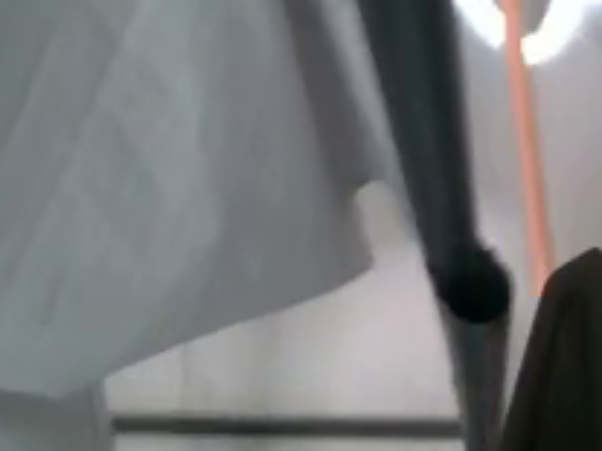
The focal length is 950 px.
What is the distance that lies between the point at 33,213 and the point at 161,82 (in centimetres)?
7.8

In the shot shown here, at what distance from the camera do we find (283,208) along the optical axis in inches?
22.47

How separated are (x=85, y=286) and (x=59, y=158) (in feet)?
0.228

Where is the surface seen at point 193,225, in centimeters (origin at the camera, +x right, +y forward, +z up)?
(-5.1, 50.2, -0.1)

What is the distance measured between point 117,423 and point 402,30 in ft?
3.027

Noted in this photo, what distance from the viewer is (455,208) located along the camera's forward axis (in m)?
0.300

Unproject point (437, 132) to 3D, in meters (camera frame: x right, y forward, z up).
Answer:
(0.038, 0.263, 0.026)

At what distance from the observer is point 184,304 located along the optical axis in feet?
1.716

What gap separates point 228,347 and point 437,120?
85.7 centimetres

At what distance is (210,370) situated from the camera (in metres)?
1.086

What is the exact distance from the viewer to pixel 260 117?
1.674ft

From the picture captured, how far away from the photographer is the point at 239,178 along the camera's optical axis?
51.9 centimetres

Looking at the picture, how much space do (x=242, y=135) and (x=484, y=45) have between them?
71.4 centimetres

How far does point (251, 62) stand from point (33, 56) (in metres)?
0.122

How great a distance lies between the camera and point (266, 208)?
1.813 feet

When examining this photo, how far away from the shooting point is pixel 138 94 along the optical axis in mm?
437

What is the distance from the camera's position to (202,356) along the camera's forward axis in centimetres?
109.4

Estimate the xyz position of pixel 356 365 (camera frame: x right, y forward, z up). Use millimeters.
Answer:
(63, 1051, -154)
